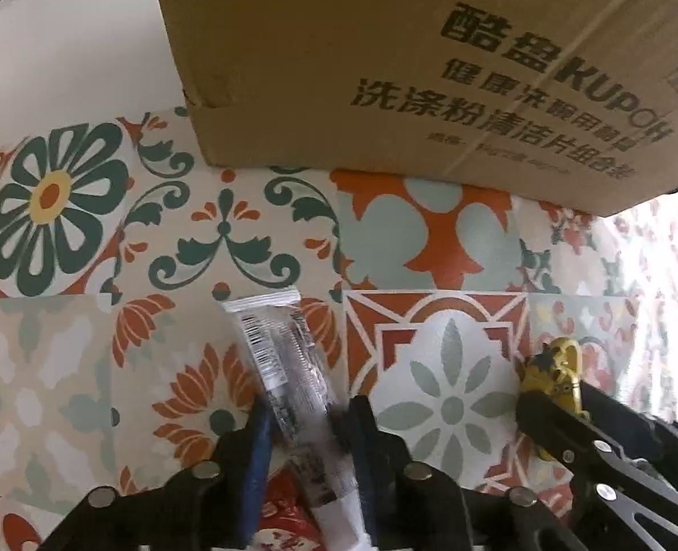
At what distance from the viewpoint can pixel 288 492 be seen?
0.10 m

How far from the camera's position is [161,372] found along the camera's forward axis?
116 millimetres

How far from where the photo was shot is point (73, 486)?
95mm

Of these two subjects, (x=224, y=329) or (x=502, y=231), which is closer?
(x=224, y=329)

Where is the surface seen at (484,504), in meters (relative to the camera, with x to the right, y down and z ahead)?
(0.035, 0.051, 0.063)

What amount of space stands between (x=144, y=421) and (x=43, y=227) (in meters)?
0.10

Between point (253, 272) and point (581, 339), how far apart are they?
0.17 meters

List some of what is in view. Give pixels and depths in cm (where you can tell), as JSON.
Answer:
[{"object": "long clear plastic packet", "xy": [288, 373]}, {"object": "red snack packet", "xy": [292, 545], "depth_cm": 9.2}, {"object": "large cardboard box", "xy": [429, 54], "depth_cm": 7.8}]

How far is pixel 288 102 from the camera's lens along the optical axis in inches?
3.91

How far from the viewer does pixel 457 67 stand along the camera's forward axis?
8.2 centimetres

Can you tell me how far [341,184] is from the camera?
148mm

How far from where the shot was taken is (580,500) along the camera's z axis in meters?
0.07

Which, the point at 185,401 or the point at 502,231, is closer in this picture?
the point at 185,401

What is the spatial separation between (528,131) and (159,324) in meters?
0.16

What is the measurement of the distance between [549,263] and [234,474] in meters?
0.17

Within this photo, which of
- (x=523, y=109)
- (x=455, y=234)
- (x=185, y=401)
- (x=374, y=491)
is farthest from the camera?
(x=455, y=234)

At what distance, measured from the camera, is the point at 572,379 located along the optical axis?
4.83 inches

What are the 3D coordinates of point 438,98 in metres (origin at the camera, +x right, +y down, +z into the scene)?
(0.032, -0.056, 0.097)
